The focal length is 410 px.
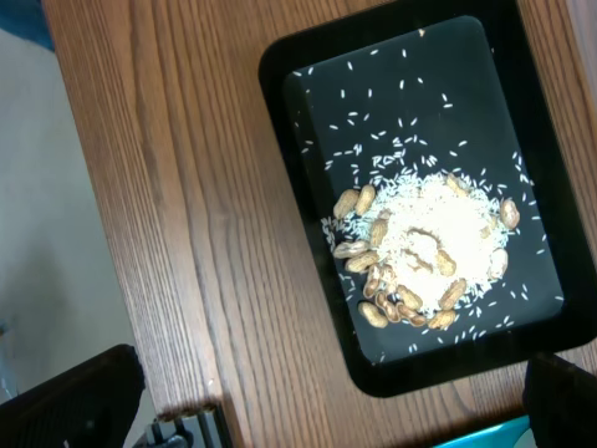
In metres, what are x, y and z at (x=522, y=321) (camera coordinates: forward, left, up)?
(0.305, -0.178, -0.078)

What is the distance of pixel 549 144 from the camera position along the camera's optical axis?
0.889ft

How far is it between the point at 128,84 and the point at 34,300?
3.890ft

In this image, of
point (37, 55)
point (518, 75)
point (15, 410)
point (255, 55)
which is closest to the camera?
point (15, 410)

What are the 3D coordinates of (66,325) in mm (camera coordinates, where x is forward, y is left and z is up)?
(1262, 688, -303)

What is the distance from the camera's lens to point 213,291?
1.136 feet

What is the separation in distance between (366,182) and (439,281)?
0.097 m

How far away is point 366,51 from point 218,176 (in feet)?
0.513

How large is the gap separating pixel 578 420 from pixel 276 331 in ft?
0.924

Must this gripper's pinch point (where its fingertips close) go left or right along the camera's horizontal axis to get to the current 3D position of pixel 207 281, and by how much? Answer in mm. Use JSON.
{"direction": "left", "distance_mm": 83}

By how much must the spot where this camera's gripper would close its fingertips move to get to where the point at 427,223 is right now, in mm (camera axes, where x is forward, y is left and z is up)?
(211, -92, 34)

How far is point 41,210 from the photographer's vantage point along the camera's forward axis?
1265mm

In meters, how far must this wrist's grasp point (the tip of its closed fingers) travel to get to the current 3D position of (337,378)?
0.256

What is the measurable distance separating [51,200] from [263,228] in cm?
115.8

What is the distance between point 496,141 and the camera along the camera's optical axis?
303 mm

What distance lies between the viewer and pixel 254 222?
0.339 meters

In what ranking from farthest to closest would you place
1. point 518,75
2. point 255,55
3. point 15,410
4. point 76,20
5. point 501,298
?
point 76,20 → point 255,55 → point 501,298 → point 518,75 → point 15,410

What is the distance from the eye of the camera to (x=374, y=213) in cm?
31.6

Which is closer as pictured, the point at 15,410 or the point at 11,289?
the point at 15,410

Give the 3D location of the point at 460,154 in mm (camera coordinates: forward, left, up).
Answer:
(307, -128, 54)

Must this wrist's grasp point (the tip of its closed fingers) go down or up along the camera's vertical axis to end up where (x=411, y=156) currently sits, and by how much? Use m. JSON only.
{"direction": "up", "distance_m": 0.088}

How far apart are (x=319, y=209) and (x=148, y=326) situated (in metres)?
0.177

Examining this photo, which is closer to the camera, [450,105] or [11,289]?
[450,105]

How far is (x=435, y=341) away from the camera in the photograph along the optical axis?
31.6cm

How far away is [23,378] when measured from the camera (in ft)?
4.242

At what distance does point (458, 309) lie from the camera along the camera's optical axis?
12.23 inches
